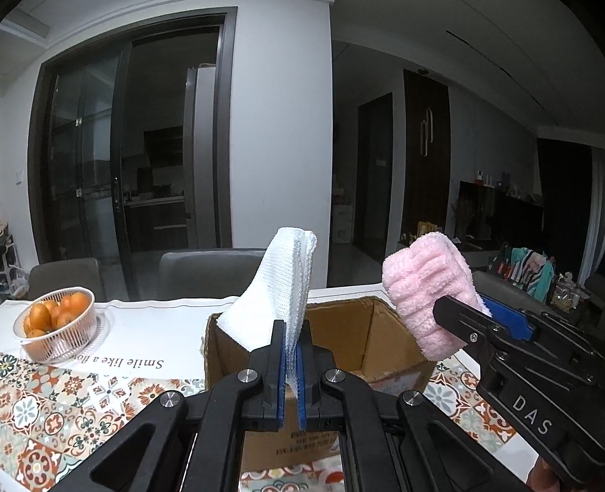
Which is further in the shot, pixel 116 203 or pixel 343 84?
pixel 343 84

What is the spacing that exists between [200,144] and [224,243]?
0.633 meters

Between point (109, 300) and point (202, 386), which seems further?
point (109, 300)

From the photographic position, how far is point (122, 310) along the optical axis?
516 mm

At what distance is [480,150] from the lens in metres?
2.480

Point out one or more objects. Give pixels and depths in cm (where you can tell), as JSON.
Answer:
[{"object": "patterned tablecloth", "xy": [49, 406]}, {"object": "pink towel", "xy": [428, 288], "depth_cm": 14.8}, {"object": "folded white cloth", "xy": [277, 288]}, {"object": "open cardboard box", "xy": [346, 337], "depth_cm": 34.7}]

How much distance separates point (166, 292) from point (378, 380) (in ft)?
2.034

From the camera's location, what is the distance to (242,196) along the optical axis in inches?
53.20

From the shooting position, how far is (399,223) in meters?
2.532

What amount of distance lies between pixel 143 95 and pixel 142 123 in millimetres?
437

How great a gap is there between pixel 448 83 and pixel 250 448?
340.8cm

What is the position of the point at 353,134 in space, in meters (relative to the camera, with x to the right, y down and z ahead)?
(0.772, -1.654, 3.430)

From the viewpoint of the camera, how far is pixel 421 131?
2242 mm

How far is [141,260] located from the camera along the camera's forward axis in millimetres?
2709

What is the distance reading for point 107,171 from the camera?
1188 mm

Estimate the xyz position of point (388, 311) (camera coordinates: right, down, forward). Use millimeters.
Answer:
(115, 85, 311)

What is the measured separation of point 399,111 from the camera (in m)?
2.297
